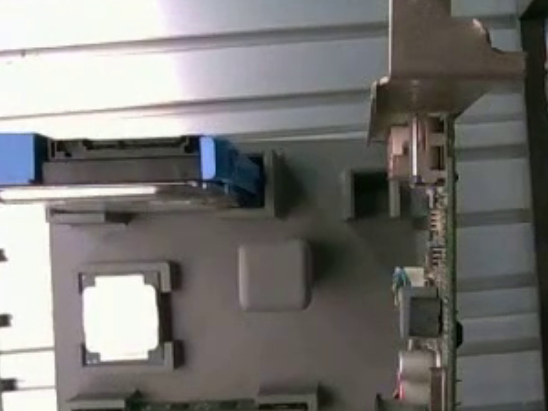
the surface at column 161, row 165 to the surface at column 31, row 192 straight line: 5 cm.
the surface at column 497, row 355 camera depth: 42 cm.
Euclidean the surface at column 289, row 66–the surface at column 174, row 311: 16 cm.
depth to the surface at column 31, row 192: 31 cm.
